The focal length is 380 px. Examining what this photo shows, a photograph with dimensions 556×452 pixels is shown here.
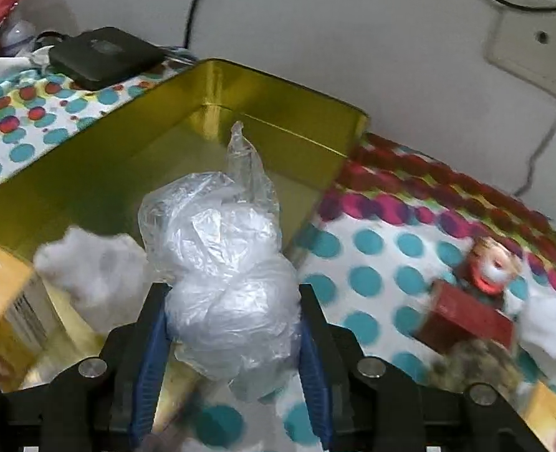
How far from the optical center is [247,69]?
313mm

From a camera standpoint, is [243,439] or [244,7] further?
[244,7]

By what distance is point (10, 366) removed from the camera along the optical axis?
13.8 cm

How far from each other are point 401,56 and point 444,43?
45mm

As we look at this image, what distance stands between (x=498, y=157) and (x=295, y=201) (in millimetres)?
223

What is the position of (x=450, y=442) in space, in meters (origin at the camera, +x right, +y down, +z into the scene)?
(0.040, 0.048, 0.069)

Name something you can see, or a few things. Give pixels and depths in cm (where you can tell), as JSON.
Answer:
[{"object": "white sock", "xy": [550, 323]}, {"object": "crumpled clear plastic bag", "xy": [226, 265]}, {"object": "small figurine", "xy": [493, 266], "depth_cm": 22.0}, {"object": "tray", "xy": [275, 98], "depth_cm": 32.0}]

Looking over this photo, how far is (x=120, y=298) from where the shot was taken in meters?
0.161

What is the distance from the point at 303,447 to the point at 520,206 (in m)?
0.319

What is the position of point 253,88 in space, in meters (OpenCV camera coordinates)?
(-0.020, -0.120, 0.322)

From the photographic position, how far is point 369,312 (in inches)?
9.19

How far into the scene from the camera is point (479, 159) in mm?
349

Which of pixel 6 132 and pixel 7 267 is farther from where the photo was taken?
pixel 6 132

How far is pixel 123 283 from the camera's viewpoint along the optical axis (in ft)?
0.540

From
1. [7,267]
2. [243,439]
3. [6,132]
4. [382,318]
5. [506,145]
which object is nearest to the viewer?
[7,267]

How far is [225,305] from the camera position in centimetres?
9.9

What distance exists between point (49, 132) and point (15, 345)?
226 millimetres

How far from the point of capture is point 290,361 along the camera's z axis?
0.101 meters
